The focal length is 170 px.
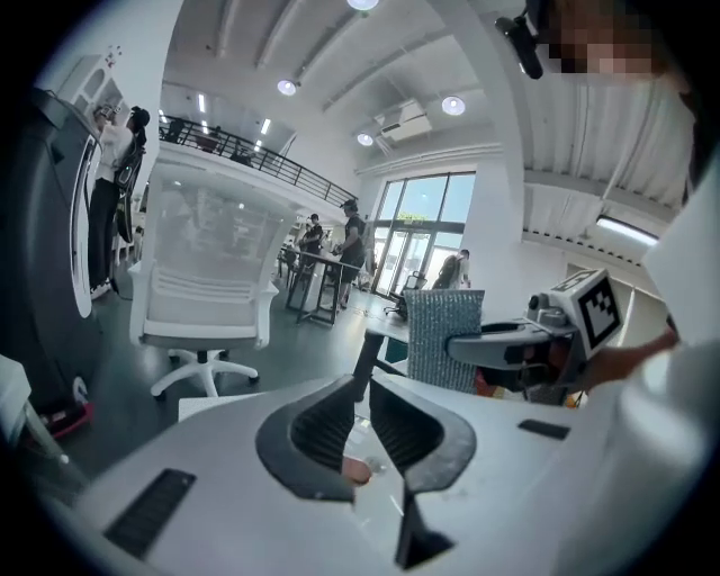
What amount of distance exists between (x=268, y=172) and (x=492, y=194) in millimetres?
6169

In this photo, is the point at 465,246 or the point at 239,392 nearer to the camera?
the point at 239,392

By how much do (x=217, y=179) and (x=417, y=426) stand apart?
1.909 ft

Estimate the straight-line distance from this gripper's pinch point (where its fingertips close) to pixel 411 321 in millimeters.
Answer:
95

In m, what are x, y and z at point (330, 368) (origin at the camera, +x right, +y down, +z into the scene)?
(-0.250, 0.659, 1.287)

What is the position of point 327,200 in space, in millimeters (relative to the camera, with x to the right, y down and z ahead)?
(-1264, -3358, 5980)

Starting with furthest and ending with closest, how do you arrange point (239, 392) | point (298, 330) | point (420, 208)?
point (420, 208)
point (298, 330)
point (239, 392)

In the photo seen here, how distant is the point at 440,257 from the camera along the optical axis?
434.4cm

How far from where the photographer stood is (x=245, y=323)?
21.96 inches

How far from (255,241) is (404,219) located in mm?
5541

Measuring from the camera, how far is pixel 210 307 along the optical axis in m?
0.471

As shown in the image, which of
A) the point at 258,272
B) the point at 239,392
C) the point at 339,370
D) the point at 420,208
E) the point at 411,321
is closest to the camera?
the point at 411,321

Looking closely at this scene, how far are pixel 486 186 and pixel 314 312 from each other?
4706mm

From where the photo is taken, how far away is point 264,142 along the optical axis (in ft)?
12.517

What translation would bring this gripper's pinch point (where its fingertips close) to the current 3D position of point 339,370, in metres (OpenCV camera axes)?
(-0.186, 0.628, 1.186)

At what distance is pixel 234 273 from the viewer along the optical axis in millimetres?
510

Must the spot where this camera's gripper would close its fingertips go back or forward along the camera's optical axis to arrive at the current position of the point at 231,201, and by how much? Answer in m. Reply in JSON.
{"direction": "forward", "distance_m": 0.262}

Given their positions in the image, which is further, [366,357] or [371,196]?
[371,196]

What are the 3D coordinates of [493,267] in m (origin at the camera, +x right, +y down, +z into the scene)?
(2.838, -0.448, 3.055)

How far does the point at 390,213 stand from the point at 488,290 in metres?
4.132

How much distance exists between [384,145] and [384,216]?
8.144 ft

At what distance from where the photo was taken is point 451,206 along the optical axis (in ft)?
13.508

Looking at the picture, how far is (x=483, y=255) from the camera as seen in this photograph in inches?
127.18

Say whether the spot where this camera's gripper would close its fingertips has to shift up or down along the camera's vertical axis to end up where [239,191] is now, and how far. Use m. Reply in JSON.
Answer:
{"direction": "up", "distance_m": 0.317}

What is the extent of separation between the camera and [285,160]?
14.271ft

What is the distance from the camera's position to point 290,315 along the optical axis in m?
2.044

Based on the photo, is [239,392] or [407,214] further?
[407,214]
